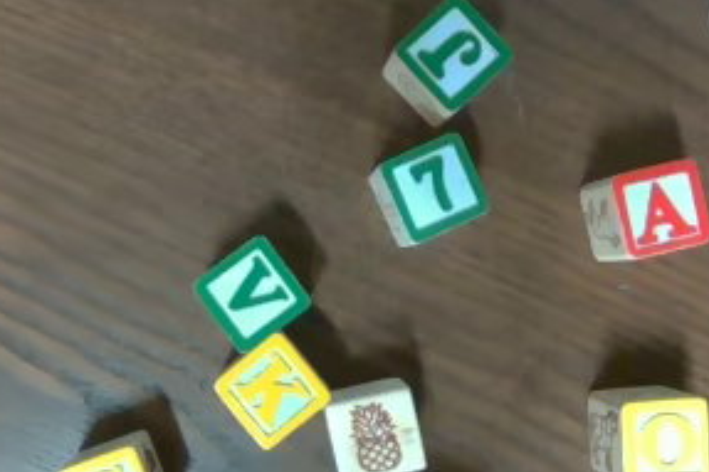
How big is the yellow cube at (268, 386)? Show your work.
Physical size: about 3.1 cm
Edges: (245, 357), (300, 426)
Size in pixels = sqrt((300 - 245)^2 + (426 - 357)^2) = 88 px
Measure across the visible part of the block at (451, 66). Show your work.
Physical size: about 3.0 cm
Edges: (415, 27), (475, 92)
Size in pixels = sqrt((475 - 415)^2 + (92 - 27)^2) = 88 px
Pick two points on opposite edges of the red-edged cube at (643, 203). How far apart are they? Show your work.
Physical size: about 3.0 cm
Edges: (635, 170), (657, 256)
Size in pixels = sqrt((657 - 635)^2 + (256 - 170)^2) = 89 px
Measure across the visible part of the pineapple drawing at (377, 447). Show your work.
Physical size: about 2.4 cm
Edges: (368, 404), (382, 471)
Size in pixels = sqrt((382 - 368)^2 + (471 - 404)^2) = 68 px
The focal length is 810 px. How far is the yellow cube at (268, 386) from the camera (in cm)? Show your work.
Depth = focal length * physical size / size in pixels = 810 * 3.1 / 88 = 28.5 cm
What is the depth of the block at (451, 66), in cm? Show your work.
Depth = focal length * physical size / size in pixels = 810 * 3.0 / 88 = 27.6 cm
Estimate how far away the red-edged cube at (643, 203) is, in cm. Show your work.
Depth = focal length * physical size / size in pixels = 810 * 3.0 / 89 = 27.3 cm
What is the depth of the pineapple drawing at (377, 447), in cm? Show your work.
Depth = focal length * physical size / size in pixels = 810 * 2.4 / 68 = 28.6 cm
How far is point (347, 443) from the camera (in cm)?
27.6
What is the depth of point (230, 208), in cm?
30.5
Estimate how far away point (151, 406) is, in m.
0.308
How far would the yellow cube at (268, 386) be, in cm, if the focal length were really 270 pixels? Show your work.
Depth = focal length * physical size / size in pixels = 270 * 3.1 / 88 = 9.5 cm
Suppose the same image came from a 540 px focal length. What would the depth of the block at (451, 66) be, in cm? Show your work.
Depth = focal length * physical size / size in pixels = 540 * 3.0 / 88 = 18.4 cm
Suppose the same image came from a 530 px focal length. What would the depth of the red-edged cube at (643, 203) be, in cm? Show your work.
Depth = focal length * physical size / size in pixels = 530 * 3.0 / 89 = 17.9 cm
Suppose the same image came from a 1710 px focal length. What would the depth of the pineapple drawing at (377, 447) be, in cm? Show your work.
Depth = focal length * physical size / size in pixels = 1710 * 2.4 / 68 = 60.4 cm
